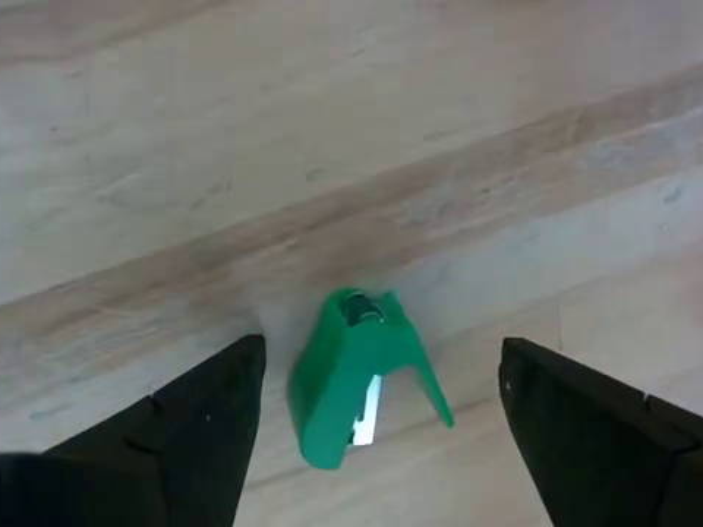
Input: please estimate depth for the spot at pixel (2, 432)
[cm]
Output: roughly 10.1 cm
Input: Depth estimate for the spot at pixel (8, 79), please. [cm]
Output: roughly 7.5 cm
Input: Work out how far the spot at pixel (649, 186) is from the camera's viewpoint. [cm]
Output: roughly 11.9 cm
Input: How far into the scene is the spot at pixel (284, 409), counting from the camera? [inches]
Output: roughly 4.6 in
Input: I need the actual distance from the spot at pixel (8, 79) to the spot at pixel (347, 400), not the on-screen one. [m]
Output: roughly 0.086 m
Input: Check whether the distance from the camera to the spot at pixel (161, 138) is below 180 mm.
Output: yes
